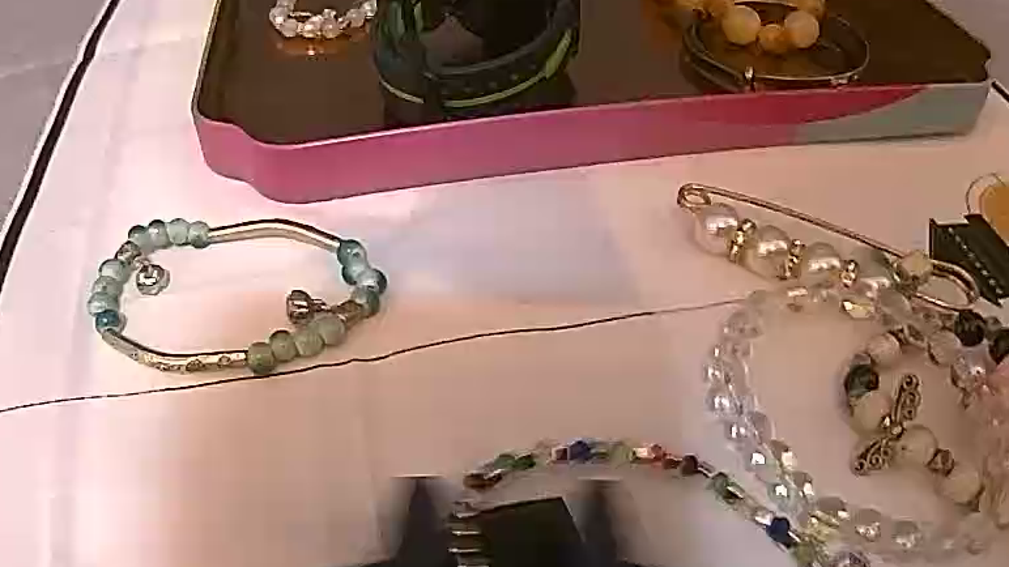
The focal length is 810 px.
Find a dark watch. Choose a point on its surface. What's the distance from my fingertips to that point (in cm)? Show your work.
Where the fingertips would meet: pixel (507, 509), depth ≈ 13.1 cm
Dark watch: pixel (475, 29), depth ≈ 23.8 cm
Forward = object depth - fingertip depth = 23.8 - 13.1 = 10.7 cm
Right of the fingertips ≈ -1.0 cm
Down from the fingertips ≈ -11.8 cm
Straight-line distance = √(forward² + right² + down²) = √(10.7² + (-1.0)² + (-11.8)²) = 16.0 cm
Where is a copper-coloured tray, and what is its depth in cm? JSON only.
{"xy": [286, 111], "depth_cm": 22.1}
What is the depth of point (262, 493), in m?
0.133
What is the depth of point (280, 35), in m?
0.255
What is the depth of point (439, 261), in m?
0.176
